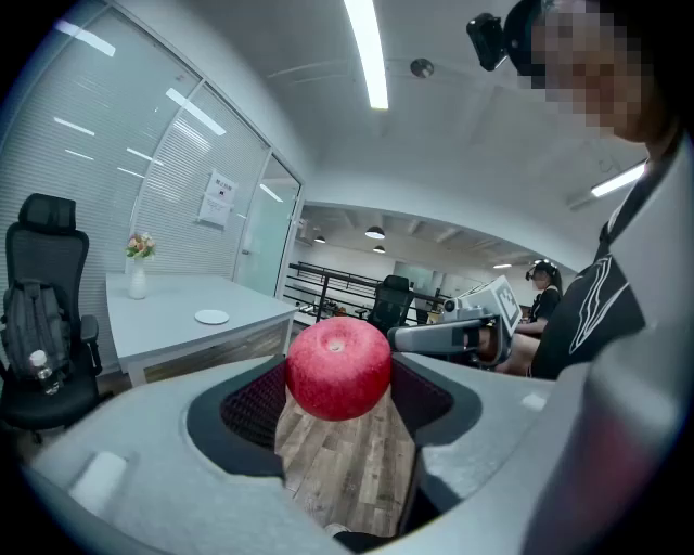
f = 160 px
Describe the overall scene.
This is a wide-angle view of an indoor office-like space with glass partitions, long ceiling lights and a wooden floor. A white table stands on the left near a black chair, and a gripper is at the bottom of the view. Two people are on the right, one close to the camera and one farther back.
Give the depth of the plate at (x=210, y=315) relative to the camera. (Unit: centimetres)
61
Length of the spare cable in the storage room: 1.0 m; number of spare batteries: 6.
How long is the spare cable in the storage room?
The spare cable is 1.0 m long.
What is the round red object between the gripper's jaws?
An apple
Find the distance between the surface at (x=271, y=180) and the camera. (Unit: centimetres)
190
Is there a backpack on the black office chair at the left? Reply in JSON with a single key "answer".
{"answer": "yes"}
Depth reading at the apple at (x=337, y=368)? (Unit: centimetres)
8
